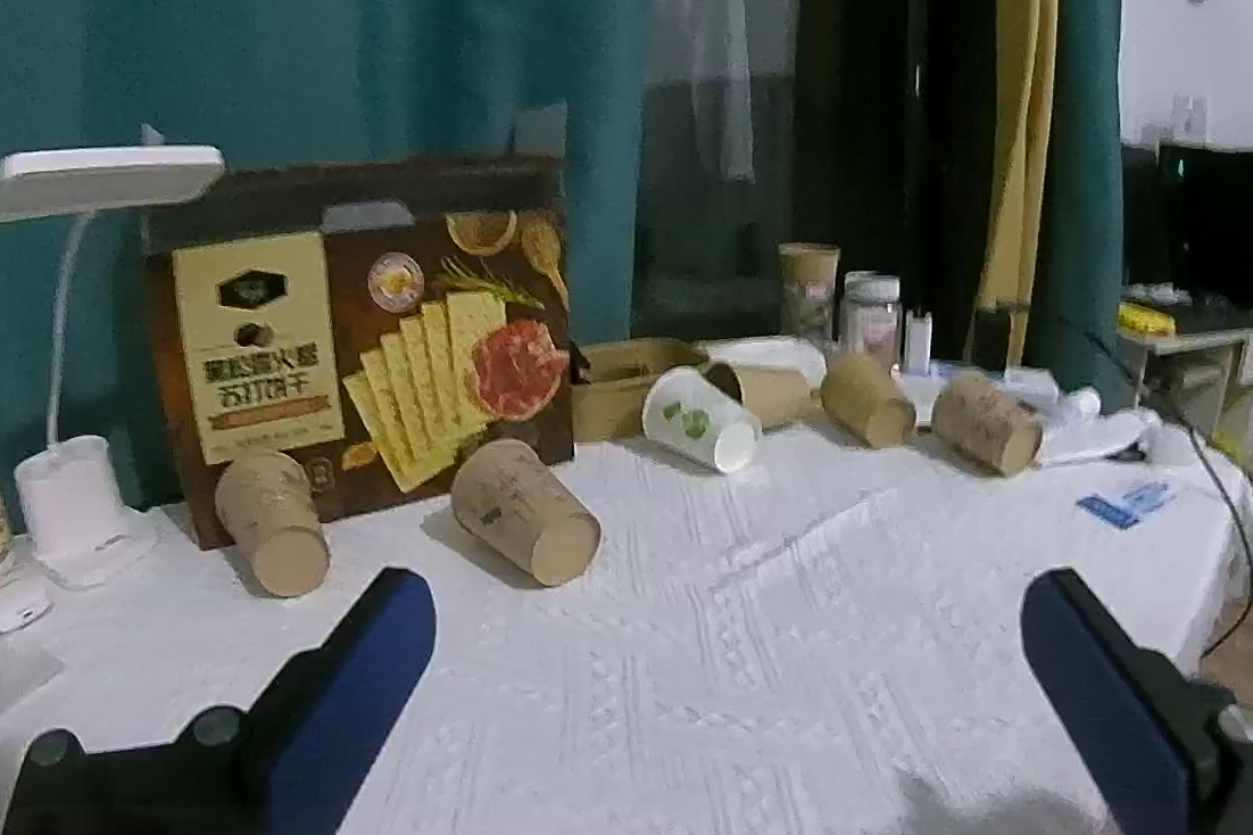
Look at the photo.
How long would the white cup near 691,419 be if I held it up to a ruler (cm)? No need to be exact. Leave out the unit. 10
Quick one: is the white cup near 691,419 under 10 centimeters wide? Yes
Please tell me whether the white desk lamp or the white cup near 691,419 is farther from the camera. white cup
